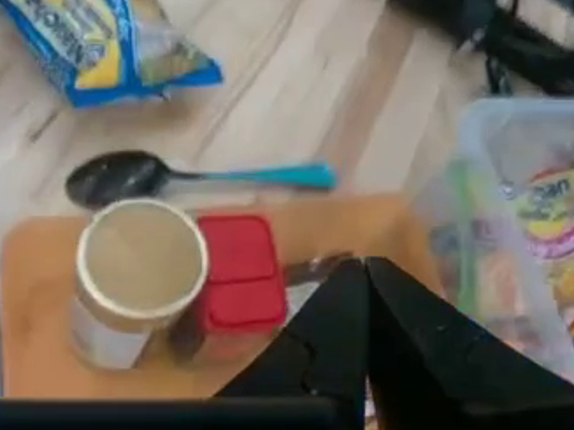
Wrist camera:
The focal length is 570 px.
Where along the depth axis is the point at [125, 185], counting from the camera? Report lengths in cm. 38.7cm
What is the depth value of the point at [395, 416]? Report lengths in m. 0.082m
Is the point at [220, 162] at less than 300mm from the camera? No
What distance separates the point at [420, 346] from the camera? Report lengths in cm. 7.0cm
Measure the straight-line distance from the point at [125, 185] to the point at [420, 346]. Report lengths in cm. 34.3cm
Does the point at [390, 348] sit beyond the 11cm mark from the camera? No
